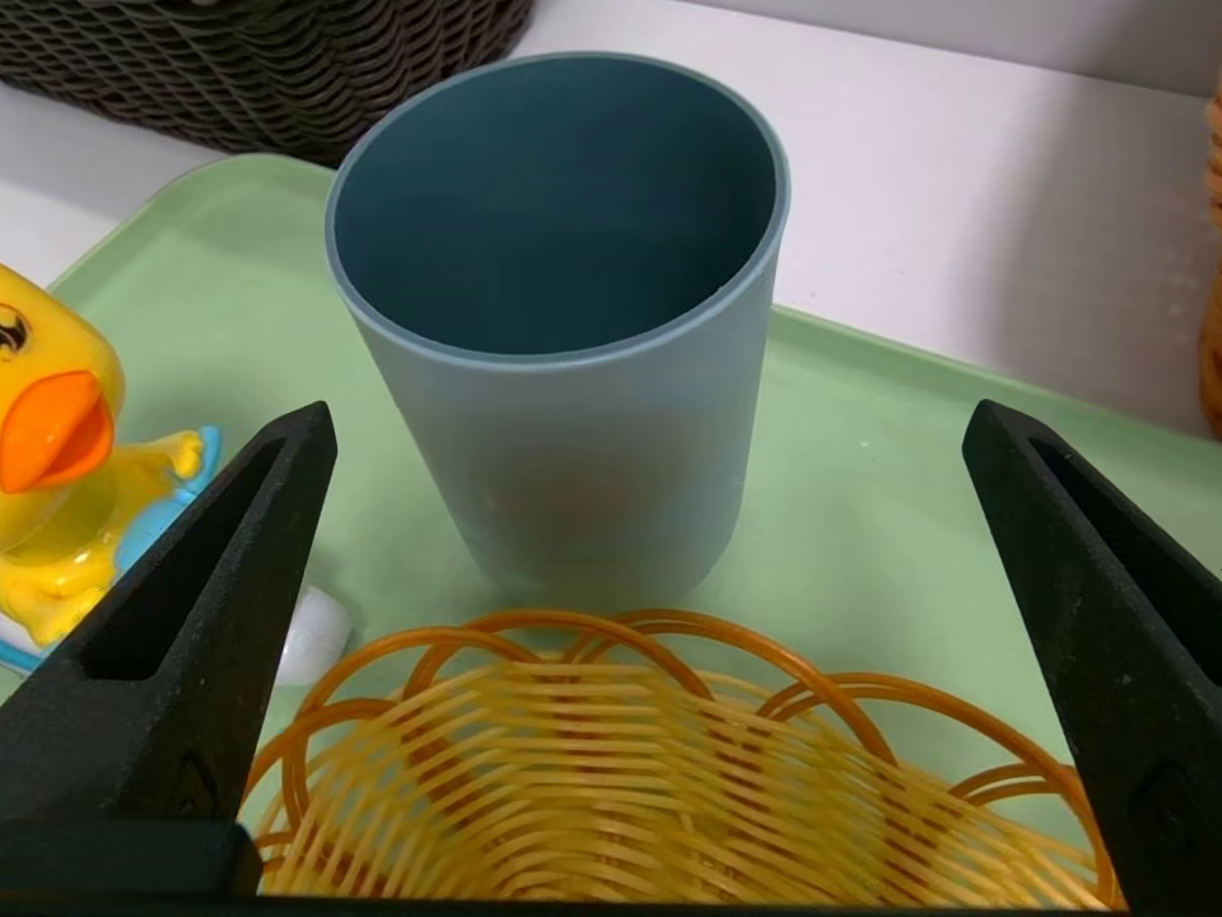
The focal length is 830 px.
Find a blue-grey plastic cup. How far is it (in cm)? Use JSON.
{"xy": [564, 317], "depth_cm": 18.7}
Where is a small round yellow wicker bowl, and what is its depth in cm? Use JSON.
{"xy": [646, 776], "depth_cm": 15.1}
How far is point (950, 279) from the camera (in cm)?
25.2
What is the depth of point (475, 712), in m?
0.15
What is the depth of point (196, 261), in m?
0.29
